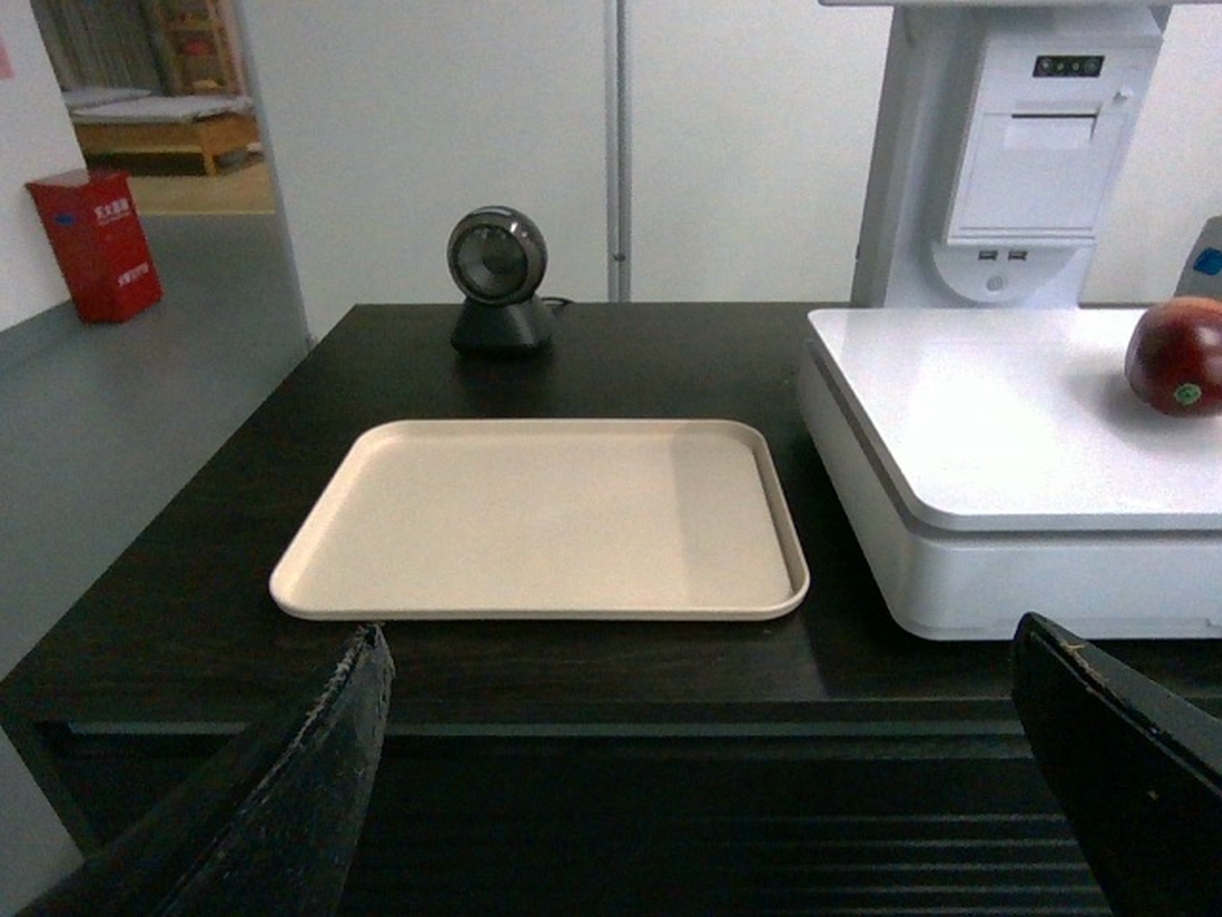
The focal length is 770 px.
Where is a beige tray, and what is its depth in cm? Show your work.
Pixel: (545, 522)
Edge pixels: (306, 519), (791, 519)
Size in pixels = 791 - 306 = 485 px
Actual size ≈ 30.1 cm
Distance from the camera = focal length × actual size / size in pixels = 770 × 30.1 / 485 = 47.8 cm
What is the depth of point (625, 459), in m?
0.557
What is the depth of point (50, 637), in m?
0.406
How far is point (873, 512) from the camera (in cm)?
41.6
